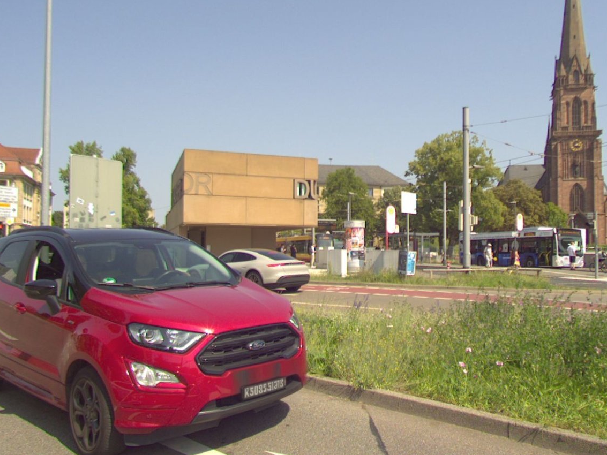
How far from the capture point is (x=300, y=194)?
123ft

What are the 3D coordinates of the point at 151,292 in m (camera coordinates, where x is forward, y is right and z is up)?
(4.07, -1.13, -0.47)

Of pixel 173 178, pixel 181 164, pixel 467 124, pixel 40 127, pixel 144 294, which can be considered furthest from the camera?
pixel 173 178

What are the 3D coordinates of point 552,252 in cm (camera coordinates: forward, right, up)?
(3603, 1729, -168)

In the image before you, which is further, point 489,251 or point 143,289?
point 489,251

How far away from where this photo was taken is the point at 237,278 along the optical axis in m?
4.92

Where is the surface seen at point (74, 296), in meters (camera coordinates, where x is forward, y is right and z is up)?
(3.98, -1.64, -0.48)

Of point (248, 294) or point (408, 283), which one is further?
point (408, 283)

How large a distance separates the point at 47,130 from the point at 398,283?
12077mm

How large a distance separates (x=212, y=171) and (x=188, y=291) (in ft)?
105

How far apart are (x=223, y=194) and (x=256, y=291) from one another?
31697 millimetres

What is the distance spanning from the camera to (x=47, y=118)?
13647mm

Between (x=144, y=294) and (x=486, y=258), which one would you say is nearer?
(x=144, y=294)

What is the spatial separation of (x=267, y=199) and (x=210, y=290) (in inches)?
1277

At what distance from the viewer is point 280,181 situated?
36.9 m

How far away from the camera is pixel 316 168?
37.7 meters

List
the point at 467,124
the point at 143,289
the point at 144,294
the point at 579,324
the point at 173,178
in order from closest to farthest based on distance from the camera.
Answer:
the point at 144,294 < the point at 143,289 < the point at 579,324 < the point at 467,124 < the point at 173,178

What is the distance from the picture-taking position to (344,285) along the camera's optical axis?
2040cm

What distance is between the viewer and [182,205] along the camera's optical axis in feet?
117

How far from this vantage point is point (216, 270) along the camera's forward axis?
17.0 ft

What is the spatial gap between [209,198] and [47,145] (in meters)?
21.9

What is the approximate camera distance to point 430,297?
15.5 meters

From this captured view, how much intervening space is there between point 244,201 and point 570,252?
21645 millimetres
